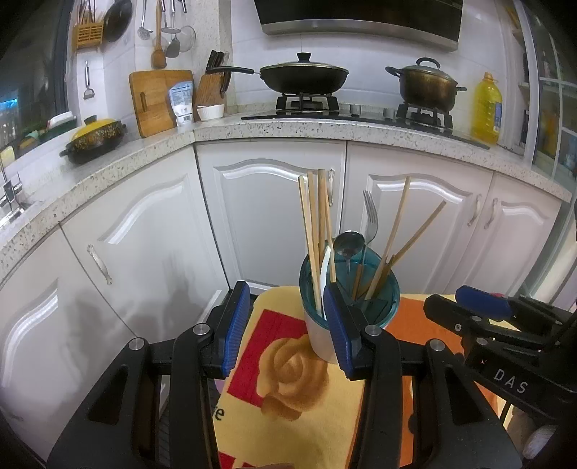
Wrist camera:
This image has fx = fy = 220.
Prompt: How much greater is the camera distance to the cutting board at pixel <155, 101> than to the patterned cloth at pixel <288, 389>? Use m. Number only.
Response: 0.396

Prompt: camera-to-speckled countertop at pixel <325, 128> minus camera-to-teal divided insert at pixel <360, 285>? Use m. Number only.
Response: 0.190

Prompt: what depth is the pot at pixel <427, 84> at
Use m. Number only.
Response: 0.489

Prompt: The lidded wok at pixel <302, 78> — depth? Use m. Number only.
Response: 0.587

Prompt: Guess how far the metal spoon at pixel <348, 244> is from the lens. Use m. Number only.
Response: 0.271

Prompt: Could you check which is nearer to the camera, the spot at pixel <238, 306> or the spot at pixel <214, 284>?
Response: spot at pixel <238, 306>

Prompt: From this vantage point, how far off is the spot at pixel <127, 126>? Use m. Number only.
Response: 0.676

